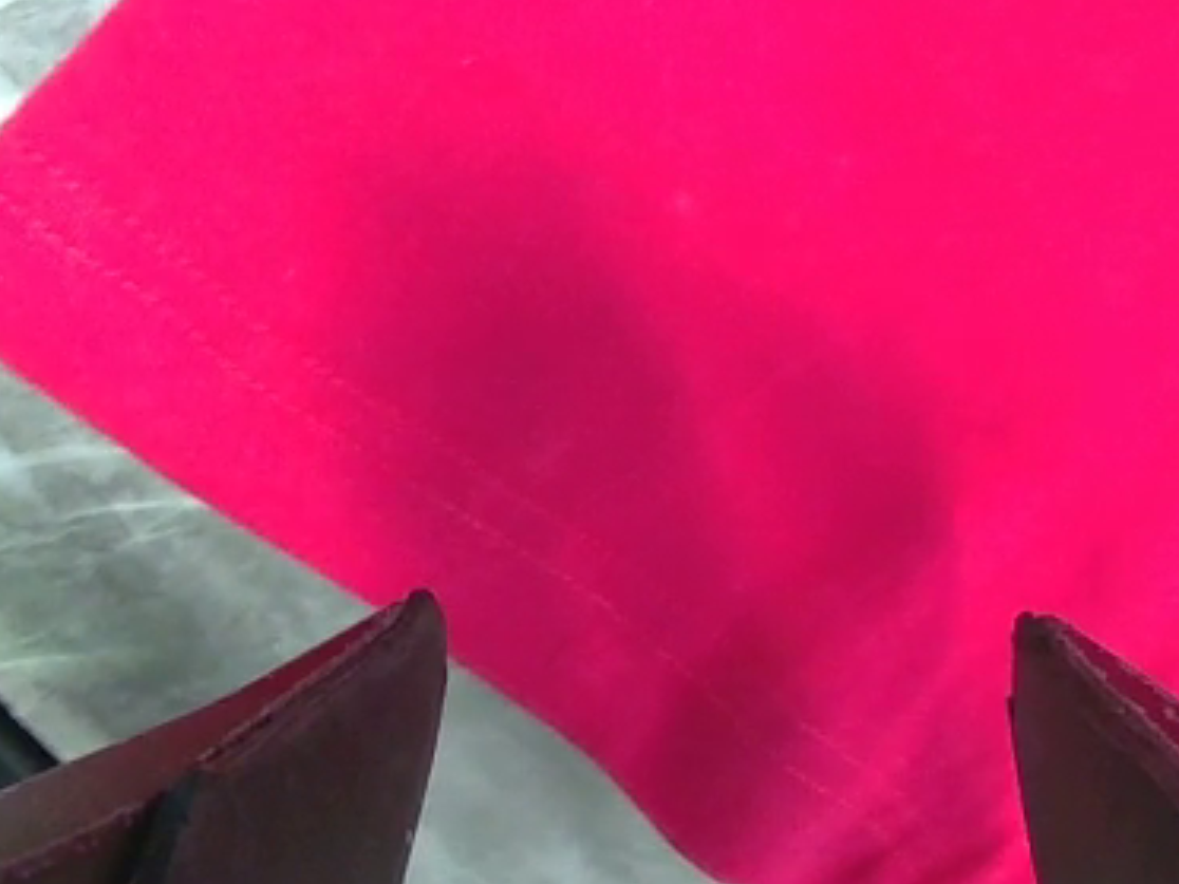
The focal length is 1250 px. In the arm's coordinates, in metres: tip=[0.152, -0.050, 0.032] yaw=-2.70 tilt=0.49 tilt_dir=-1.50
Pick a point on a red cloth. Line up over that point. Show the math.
Red cloth: at (759, 207)
Spot straight below the gripper: (695, 537)
Error right in the picture ≈ 0.008 m
Error up in the picture ≈ 0.045 m
Picture right, in the arm's axes = (cos(yaw), sin(yaw)) = (cos(-2.70), sin(-2.70)) = (-0.904, -0.427)
Picture up, in the arm's axes = (-sin(yaw), cos(yaw)) = (0.427, -0.904)
Move = error right · picture right + error up · picture up = 0.008 · (-0.904, -0.427) + 0.045 · (0.427, -0.904) = (0.012, -0.044) m
Goal = tip + move = (0.152, -0.050) + (0.012, -0.044) = (0.164, -0.094) m
Distance to move = √(0.012² + (-0.044)²) = 0.046 m
Lined up before moving (within 0.02 m)? 0.046 ≥ 0.02, so no
